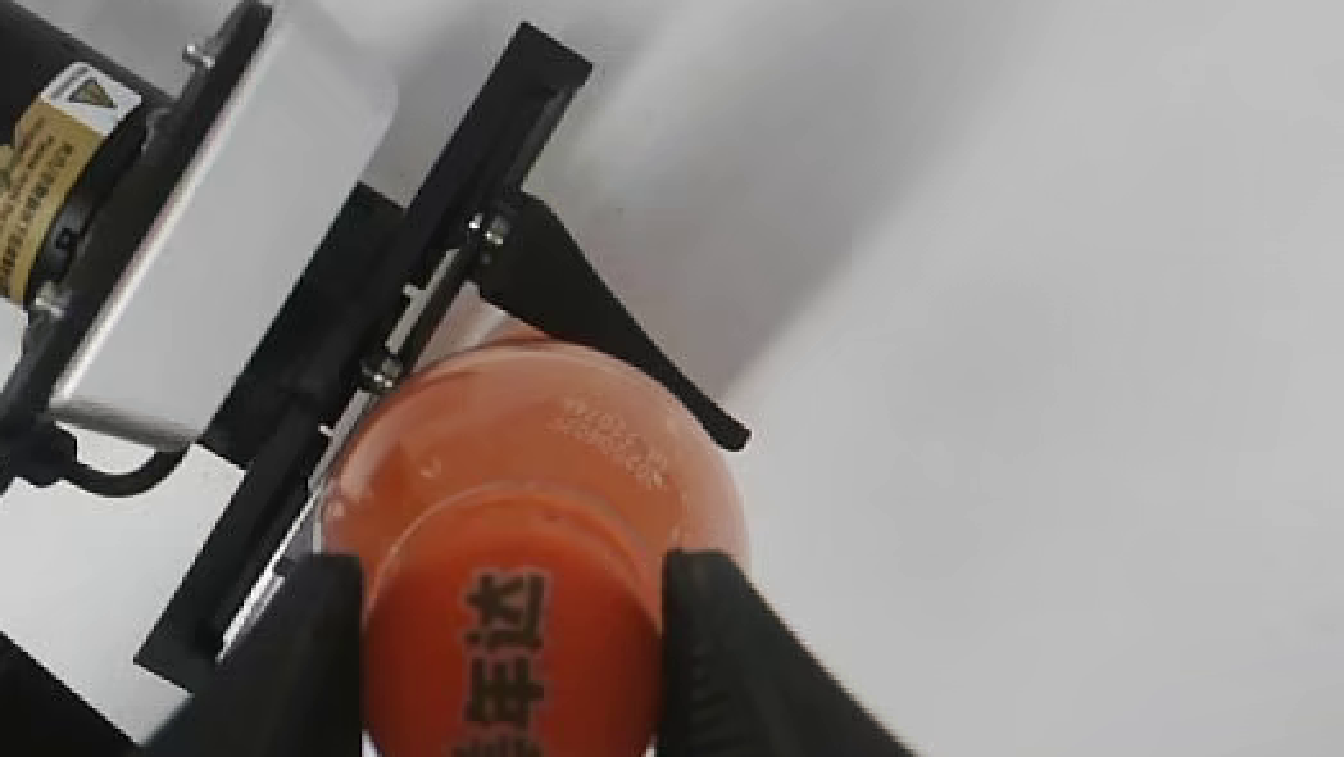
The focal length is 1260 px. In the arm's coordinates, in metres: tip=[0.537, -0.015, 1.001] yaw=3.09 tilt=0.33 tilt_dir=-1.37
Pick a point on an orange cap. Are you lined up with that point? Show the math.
Orange cap: at (509, 627)
Where the gripper would land: (517, 650)
Error right in the image ≈ 0.001 m
Error up in the image ≈ 0.005 m
Image right, in the arm's axes = (cos(yaw), sin(yaw)) = (cos(3.09), sin(3.09)) = (-0.999, 0.052)
Image up, in the arm's axes = (-sin(yaw), cos(yaw)) = (-0.052, -0.999)
Move = error right × image right + error up × image up = 0.001 × (-0.999, 0.052) + 0.005 × (-0.052, -0.999) = (-0.001, -0.005) m
Target = tip + move = (0.537, -0.015) + (-0.001, -0.005) = (0.536, -0.020) m
Length of the move = √((-0.001)² + (-0.005)²) = 0.005 m
Lined up (within 0.02 m)? 0.005 < 0.02, so yes
